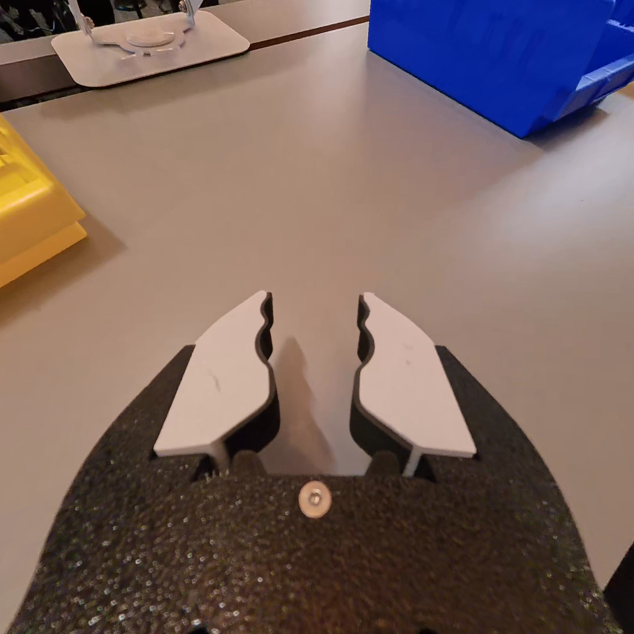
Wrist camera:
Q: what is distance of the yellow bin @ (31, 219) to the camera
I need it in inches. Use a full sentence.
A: The yellow bin @ (31, 219) sits 6.4 inches from the camera.
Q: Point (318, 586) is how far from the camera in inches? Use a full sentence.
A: Point (318, 586) is at a depth of 1.6 inches.
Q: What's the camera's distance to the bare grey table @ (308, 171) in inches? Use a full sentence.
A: In this image, the depth of the bare grey table @ (308, 171) is roughly 10.1 inches.
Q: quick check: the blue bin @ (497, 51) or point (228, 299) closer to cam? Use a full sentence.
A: Of the blue bin @ (497, 51) and point (228, 299), nearest the camera position is point (228, 299).
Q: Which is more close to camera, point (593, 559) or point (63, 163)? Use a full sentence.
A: Of the two, point (593, 559) and point (63, 163), the one nearest the camera is point (593, 559).
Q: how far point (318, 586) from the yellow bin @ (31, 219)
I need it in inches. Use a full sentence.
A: Point (318, 586) and the yellow bin @ (31, 219) sit about 9.3 inches from each other.
